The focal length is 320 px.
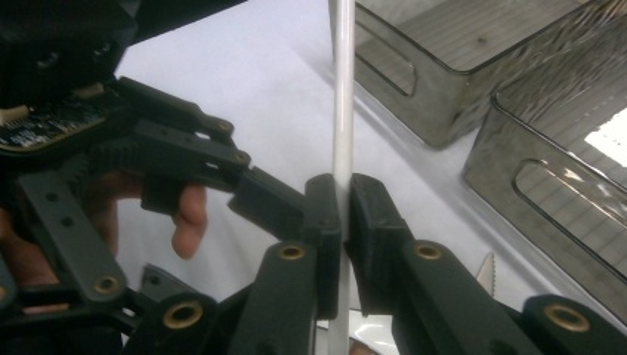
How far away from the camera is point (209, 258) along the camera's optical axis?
22.6cm

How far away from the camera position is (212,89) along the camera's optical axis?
32.3cm

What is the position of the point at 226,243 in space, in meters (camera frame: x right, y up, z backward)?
(-0.062, -0.047, -0.230)

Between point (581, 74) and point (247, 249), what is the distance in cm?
27.3

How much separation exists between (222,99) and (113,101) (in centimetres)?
19.0

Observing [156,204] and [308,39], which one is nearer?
[156,204]

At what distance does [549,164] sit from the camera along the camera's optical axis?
0.531 ft

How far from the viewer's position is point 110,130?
4.83 inches

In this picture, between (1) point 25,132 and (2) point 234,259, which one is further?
(2) point 234,259

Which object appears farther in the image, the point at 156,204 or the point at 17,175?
the point at 156,204

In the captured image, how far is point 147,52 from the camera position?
0.371 meters

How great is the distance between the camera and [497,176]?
7.89 inches

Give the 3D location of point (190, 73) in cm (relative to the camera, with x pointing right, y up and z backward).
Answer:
(-13.1, 11.1, -34.1)

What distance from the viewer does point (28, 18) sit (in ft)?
0.309

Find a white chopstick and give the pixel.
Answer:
(340,126)

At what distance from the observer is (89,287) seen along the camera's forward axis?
0.083 meters

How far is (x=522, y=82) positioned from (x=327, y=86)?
16.6cm

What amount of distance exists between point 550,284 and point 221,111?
285mm
